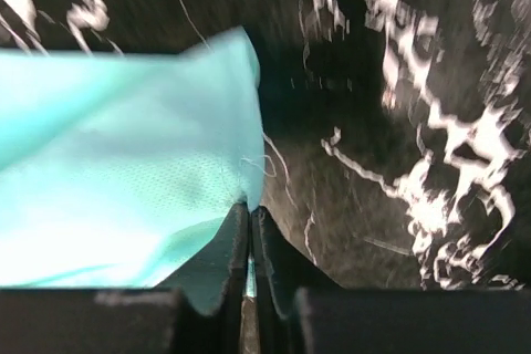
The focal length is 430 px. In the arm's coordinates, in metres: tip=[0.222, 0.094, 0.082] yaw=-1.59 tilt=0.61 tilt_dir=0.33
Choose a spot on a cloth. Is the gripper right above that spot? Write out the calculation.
Cloth: pixel (111, 163)
Going straight down, the gripper lands at: (286, 155)
Error right in the image ≈ -0.090 m
Error up in the image ≈ -0.006 m
Image right, in the arm's axes = (cos(yaw), sin(yaw)) = (cos(-1.59), sin(-1.59)) = (-0.019, -1.000)
Image up, in the arm's axes = (-sin(yaw), cos(yaw)) = (1.000, -0.019)
Move = error right × image right + error up × image up = -0.090 × (-0.019, -1.000) + (-0.006) × (1.000, -0.019) = (-0.004, 0.090) m
Target = tip + move = (0.222, 0.094) + (-0.004, 0.090) = (0.218, 0.184) m
Length of the move = √((-0.004)² + 0.090²) = 0.090 m
Lined up (within 0.02 m)? 0.090 ≥ 0.02, so no
